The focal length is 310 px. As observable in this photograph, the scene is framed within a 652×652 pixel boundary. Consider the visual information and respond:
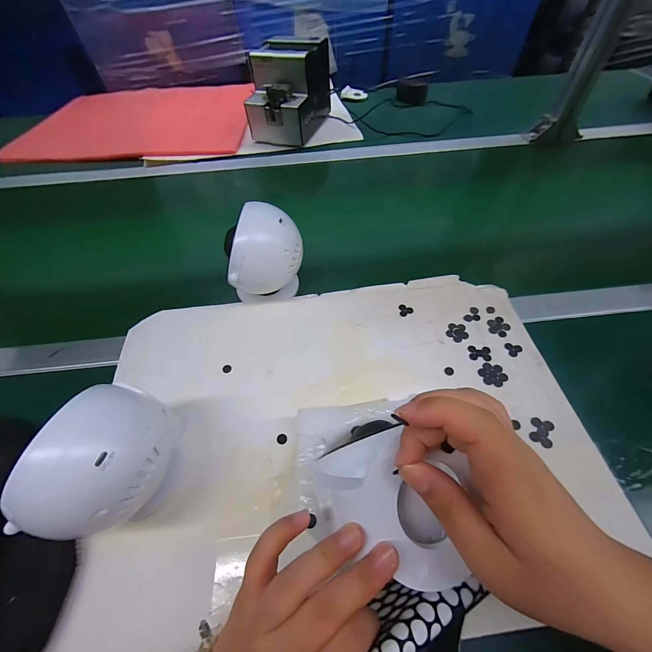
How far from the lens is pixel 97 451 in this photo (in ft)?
0.68

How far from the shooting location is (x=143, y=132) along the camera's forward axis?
747 millimetres

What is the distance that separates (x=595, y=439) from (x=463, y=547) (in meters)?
0.26

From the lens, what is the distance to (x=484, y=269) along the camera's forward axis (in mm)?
1020

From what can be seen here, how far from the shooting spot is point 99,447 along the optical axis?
0.21 metres

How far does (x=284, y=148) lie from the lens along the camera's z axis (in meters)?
0.69

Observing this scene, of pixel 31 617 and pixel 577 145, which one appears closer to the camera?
pixel 31 617

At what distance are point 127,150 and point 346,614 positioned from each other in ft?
2.88

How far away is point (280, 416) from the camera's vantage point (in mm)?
334

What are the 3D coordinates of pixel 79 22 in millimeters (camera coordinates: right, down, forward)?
(-599, -738, 754)

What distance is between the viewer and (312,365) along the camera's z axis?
365mm

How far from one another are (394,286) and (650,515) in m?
0.33

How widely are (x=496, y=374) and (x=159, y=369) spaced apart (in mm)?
395

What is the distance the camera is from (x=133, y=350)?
387mm

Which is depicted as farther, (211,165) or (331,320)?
(211,165)

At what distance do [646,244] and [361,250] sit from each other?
772 millimetres

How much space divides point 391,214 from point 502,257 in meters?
0.41

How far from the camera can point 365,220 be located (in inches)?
45.40

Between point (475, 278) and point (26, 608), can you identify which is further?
point (475, 278)

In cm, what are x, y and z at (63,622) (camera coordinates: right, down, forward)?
(-20.5, 23.2, 24.3)

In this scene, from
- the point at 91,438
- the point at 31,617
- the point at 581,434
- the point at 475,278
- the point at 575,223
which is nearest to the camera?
the point at 91,438

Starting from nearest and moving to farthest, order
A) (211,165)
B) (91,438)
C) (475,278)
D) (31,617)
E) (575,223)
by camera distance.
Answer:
(91,438)
(31,617)
(211,165)
(575,223)
(475,278)

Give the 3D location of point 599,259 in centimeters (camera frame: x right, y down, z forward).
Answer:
(67.2, -16.3, 76.4)
